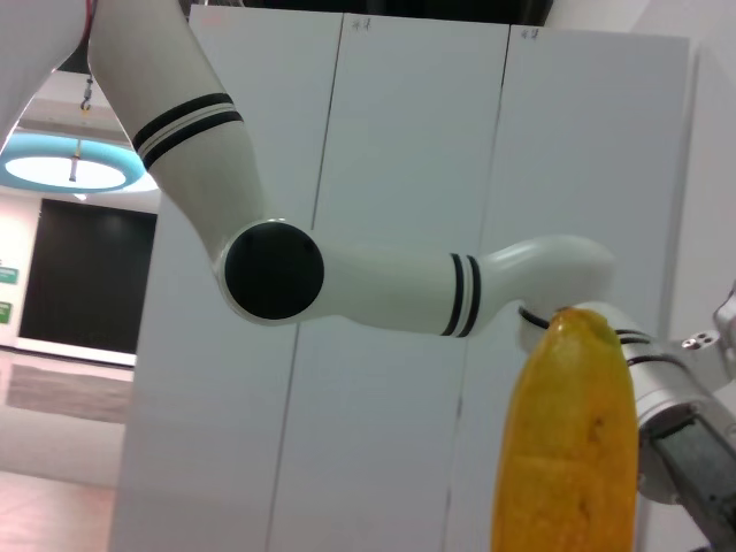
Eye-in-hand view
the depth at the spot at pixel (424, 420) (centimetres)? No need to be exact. 138 centimetres
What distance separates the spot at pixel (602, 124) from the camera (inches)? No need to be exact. 55 inches
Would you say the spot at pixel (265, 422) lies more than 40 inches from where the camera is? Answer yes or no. yes
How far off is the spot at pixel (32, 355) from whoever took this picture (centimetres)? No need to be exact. 444 centimetres
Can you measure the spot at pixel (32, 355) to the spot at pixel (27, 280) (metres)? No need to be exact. 0.50 metres
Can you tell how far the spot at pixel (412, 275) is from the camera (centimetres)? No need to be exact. 41 centimetres
